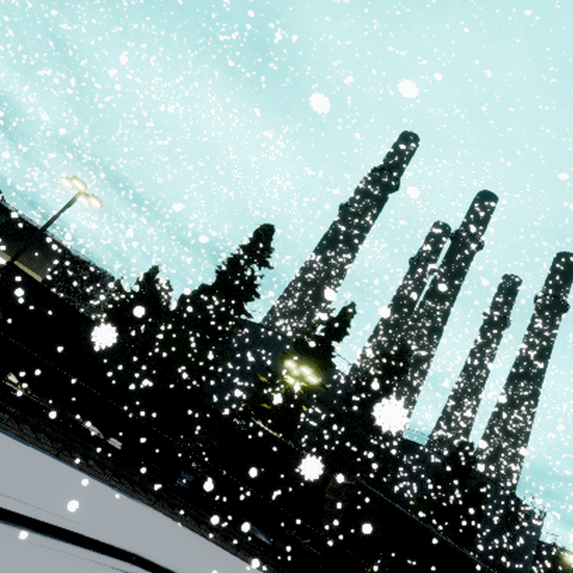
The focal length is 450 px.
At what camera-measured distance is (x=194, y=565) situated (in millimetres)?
11941

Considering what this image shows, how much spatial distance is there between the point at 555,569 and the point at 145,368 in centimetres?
5125

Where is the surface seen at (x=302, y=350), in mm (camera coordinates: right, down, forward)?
(1241, 4451, 31620)

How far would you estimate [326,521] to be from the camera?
849 inches

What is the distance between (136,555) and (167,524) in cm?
543

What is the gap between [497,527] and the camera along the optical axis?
40056mm

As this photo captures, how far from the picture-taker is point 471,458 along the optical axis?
3771 centimetres

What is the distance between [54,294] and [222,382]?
20032 mm

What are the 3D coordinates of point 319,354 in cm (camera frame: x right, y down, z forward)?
(239, 469, 3121)

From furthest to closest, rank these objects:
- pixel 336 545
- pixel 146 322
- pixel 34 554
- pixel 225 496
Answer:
pixel 146 322 > pixel 225 496 > pixel 336 545 > pixel 34 554

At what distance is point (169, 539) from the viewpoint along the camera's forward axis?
507 inches

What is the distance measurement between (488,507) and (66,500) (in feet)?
134

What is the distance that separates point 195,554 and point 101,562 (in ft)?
17.2

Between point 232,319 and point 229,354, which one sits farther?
point 229,354

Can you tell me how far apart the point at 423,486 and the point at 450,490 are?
13.9 ft

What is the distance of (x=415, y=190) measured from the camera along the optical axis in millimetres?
4373

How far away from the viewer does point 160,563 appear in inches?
398

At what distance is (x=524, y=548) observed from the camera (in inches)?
1612

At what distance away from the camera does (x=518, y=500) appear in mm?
40932

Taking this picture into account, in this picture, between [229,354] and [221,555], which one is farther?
[229,354]

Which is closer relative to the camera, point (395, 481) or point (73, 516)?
point (73, 516)

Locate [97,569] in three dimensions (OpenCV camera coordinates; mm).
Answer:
(-3420, 5164, 8540)

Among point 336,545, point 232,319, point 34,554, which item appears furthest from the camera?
point 232,319
